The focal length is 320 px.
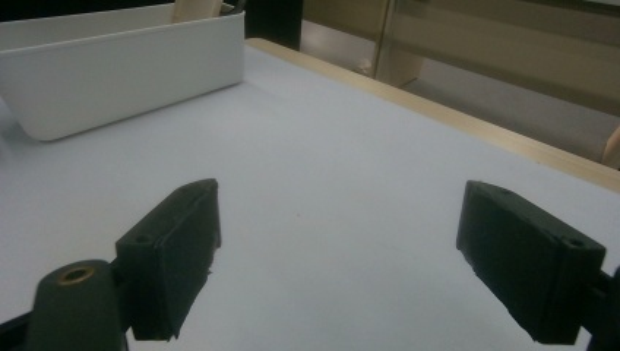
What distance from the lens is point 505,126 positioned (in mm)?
1780

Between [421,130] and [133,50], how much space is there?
13.22 inches

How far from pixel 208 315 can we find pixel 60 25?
37.4 cm

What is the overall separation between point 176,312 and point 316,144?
0.956 feet

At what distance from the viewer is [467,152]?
13.92 inches

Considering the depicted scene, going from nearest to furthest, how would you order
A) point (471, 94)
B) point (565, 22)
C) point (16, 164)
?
point (16, 164), point (565, 22), point (471, 94)

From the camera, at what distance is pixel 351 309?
0.20 metres

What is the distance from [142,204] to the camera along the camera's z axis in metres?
0.27

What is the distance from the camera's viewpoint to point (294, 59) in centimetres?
60.7

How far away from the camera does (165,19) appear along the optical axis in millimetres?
428

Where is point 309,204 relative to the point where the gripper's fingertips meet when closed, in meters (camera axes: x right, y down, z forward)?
(-0.009, 0.018, 0.166)

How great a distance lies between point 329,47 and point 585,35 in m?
1.82

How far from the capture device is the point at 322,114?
40.3 cm

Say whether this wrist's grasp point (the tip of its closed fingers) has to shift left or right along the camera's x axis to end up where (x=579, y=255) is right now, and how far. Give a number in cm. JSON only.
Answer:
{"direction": "right", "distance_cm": 4.5}

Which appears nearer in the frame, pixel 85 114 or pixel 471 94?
pixel 85 114

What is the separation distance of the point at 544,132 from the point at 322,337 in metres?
2.06

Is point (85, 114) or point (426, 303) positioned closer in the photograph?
point (426, 303)

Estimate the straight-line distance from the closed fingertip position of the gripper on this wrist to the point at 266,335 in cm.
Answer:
12.3

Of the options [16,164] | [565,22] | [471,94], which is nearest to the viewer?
[16,164]

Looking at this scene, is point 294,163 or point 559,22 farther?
point 559,22

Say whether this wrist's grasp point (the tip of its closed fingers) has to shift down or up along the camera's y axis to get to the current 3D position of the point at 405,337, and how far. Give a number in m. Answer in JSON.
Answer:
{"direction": "down", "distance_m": 0.092}

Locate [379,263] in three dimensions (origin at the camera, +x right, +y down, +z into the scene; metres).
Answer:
(0.051, 0.065, 0.233)

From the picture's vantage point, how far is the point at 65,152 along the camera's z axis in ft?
1.04

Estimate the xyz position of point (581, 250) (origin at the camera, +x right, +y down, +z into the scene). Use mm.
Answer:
(54, 15, 63)

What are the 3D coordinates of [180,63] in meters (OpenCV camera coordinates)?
(-0.153, -0.133, 0.376)

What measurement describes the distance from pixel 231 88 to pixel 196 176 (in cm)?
19.2

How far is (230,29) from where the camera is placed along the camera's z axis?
40.0 cm
